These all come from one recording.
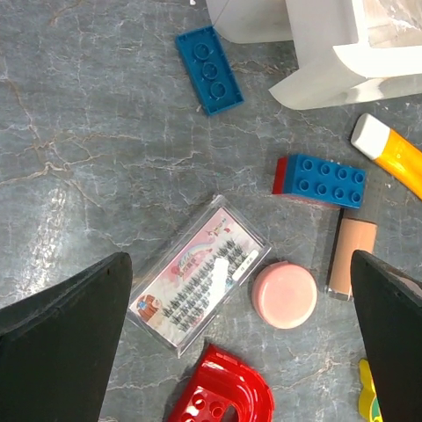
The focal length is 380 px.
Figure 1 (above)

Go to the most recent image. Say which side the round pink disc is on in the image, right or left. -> Right
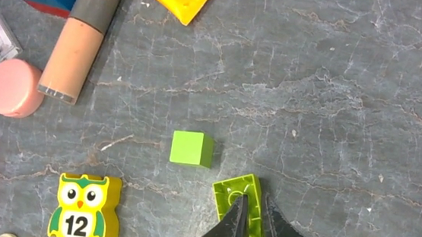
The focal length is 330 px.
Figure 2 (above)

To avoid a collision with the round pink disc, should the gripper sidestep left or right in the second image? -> Right
